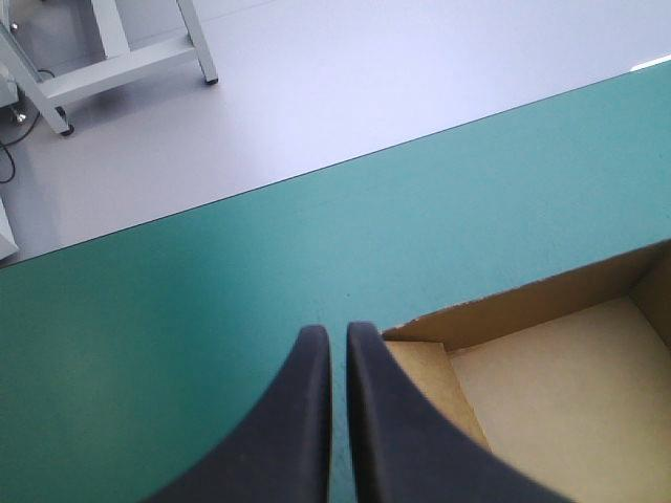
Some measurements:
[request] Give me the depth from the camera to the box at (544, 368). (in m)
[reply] 0.481 metres
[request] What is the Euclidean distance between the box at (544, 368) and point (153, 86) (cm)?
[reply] 124.4 centimetres
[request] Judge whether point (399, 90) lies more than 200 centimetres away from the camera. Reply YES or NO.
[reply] NO
